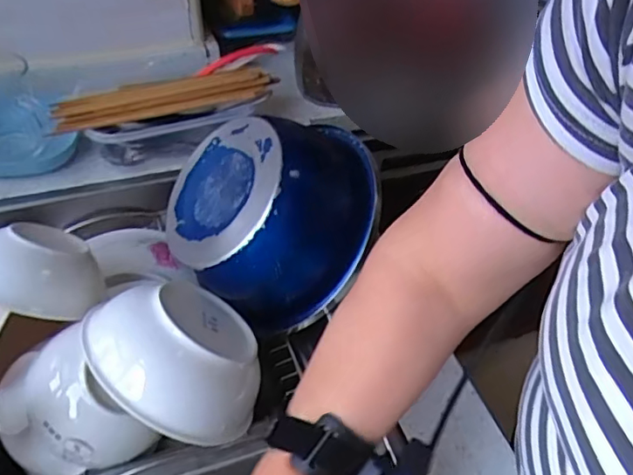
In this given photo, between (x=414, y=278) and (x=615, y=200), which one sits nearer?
(x=615, y=200)

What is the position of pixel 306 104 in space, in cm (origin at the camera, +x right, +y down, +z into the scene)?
(-1.5, -18.8, 81.5)

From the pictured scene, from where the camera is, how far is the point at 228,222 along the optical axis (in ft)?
1.710

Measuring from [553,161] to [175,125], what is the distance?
1.569 feet

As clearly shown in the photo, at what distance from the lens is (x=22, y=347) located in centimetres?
49.8

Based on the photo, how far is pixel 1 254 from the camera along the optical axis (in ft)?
1.631

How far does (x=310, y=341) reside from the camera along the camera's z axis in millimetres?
570

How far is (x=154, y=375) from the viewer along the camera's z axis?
45.2 cm

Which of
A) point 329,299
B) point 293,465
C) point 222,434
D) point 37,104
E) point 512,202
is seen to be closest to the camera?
point 512,202

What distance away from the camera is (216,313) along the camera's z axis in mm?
523

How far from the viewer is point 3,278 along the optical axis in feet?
1.569

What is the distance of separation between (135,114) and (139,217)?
0.386ft

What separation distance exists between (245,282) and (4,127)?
0.339 metres

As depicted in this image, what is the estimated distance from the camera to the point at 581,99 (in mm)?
237

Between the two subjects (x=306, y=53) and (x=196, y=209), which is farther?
(x=306, y=53)

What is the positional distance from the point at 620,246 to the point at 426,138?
2.202ft

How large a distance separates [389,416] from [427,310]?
2.75 inches

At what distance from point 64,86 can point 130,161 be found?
0.528ft

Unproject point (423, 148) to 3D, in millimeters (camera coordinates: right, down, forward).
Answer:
(168, -138, 893)

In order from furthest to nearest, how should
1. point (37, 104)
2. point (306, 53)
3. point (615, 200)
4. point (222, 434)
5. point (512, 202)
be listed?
1. point (306, 53)
2. point (37, 104)
3. point (222, 434)
4. point (512, 202)
5. point (615, 200)

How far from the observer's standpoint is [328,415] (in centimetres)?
33.8

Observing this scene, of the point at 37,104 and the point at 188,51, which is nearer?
the point at 37,104

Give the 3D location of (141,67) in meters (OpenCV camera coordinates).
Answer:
(-0.233, -0.227, 0.779)
